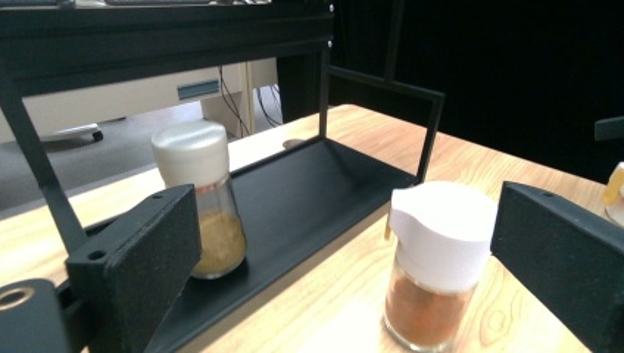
**Question:** Guess how far point (55, 121) is from the lens. Reply in plain English.
**Answer:** I'd say 1.22 meters.

**Question:** the depth at point (315, 83)? Reply in plain English.
**Answer:** About 1.35 meters.

**Question:** Work out how far point (64, 141) is from the camera's viewpoint. Reply in plain English.
**Answer:** I'd estimate 2.05 meters.

**Question:** Given 1 meter, is point (55, 153) nearer the camera than that? True or false?
**Answer:** False.

**Question:** Compute the depth of point (284, 90) in camera coordinates. Reply in plain English.
**Answer:** 1.57 meters or so.

**Question:** Tell me which of point (289, 100) and point (598, 52) is more distant from the lens. Reply in plain English.
**Answer:** It would be point (289, 100).

